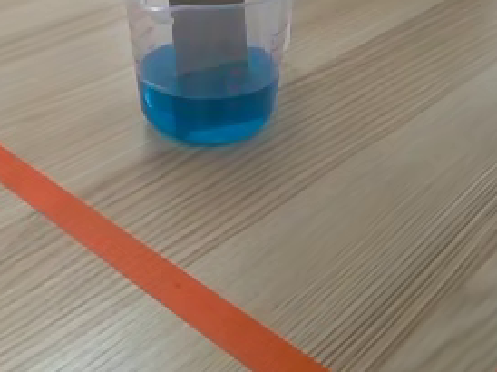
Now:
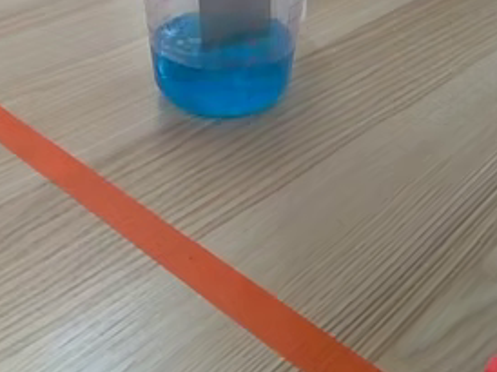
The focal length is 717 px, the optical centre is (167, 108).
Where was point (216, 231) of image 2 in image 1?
[203, 258]
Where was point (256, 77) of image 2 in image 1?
[240, 105]
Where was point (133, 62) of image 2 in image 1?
[121, 91]
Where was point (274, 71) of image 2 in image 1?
[258, 99]
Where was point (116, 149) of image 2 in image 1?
[104, 178]
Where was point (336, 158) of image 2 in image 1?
[321, 184]
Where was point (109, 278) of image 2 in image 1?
[97, 307]
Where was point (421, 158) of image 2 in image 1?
[405, 183]
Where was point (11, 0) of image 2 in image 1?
out of view
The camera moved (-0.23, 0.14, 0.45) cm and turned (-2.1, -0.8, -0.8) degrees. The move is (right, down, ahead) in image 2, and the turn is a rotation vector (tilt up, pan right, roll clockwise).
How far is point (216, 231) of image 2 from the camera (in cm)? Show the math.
In image 1: (203, 258)
Lens distortion: small
Without the rotation = (203, 258) rotated by (2.1, 0.8, 0.8) degrees = (211, 231)
Parallax in x = 211 − 216 = -5 px, too small to triangulate
Depth ≈ 30.7 cm
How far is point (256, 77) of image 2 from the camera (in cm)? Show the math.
In image 1: (240, 105)
Lens distortion: small
Without the rotation = (240, 105) rotated by (2.1, 0.8, 0.8) degrees = (250, 80)
Parallax in x = 250 − 256 = -6 px, too small to triangulate
Depth ≈ 37.1 cm
